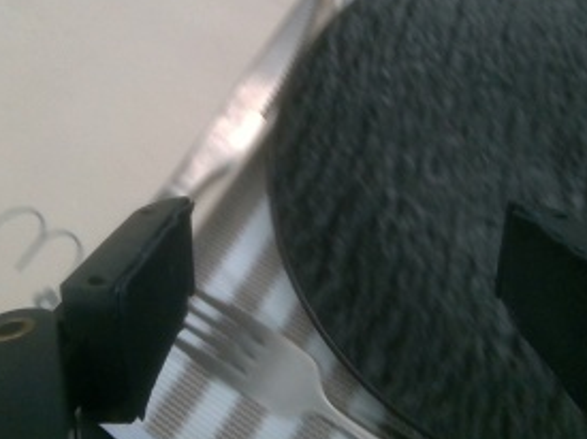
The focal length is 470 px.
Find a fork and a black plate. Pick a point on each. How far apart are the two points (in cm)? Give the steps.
Fork: pixel (255, 359), depth ~ 16.5 cm
Black plate: pixel (530, 75), depth ~ 18.5 cm
Gap in the image plane ~ 15.1 cm
Depth gap = 18.5 - 16.5 = 2.0 cm
Total distance = sqrt(gap in the image plane**2 + depth gap**2) = sqrt(15.1**2 + 2.0**2) = 15.2 cm
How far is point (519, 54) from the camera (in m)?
0.188
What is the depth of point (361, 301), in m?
0.152
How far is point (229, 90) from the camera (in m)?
0.210
